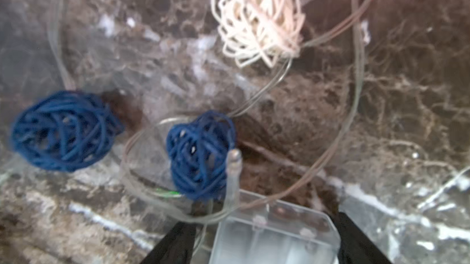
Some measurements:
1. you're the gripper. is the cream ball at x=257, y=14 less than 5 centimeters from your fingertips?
no
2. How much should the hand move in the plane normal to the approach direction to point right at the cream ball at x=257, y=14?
0.2 centimeters left and 8.7 centimeters up
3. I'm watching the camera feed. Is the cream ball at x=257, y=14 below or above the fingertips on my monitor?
above
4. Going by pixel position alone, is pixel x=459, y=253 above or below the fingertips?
below
